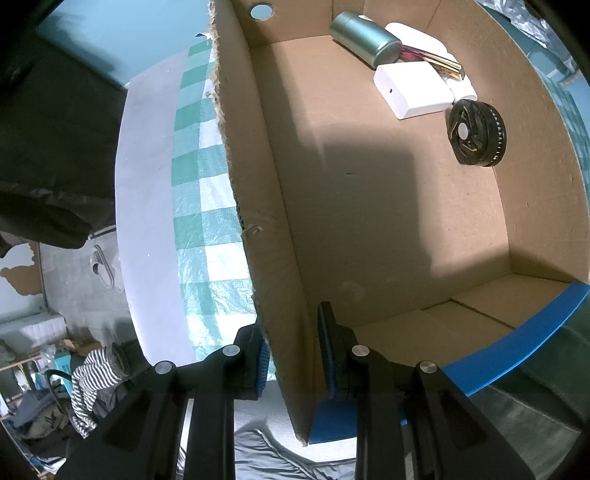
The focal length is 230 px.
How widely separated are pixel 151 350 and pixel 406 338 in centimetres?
24.0

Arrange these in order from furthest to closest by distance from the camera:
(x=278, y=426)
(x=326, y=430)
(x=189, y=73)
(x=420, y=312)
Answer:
(x=278, y=426) > (x=189, y=73) > (x=420, y=312) > (x=326, y=430)

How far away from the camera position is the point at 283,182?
0.17 meters

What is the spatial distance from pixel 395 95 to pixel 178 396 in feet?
0.77

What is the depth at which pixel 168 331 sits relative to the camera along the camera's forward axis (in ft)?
0.61

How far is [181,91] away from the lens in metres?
0.18

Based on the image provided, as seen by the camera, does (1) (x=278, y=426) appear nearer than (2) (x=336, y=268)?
No

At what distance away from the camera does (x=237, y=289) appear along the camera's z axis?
0.583 ft

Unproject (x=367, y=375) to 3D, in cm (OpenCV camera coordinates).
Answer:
(2.5, 4.3, 6.5)

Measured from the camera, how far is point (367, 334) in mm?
146

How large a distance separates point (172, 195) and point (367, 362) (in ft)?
0.65

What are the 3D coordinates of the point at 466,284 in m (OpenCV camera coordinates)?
(0.156, 0.033, 0.159)

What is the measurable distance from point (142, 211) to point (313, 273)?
173 mm

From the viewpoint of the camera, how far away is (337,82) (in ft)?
0.54

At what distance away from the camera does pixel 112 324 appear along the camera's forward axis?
101.0 cm

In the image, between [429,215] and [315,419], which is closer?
[315,419]

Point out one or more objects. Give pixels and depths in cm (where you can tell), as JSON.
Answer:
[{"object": "cardboard box", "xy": [387, 207], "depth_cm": 16.5}, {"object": "white block", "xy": [415, 88], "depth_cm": 13.0}, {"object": "white table", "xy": [147, 222], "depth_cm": 18.5}, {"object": "green tin", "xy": [363, 39]}, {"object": "black round fan", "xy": [475, 135]}]

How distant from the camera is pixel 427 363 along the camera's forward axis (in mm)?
67
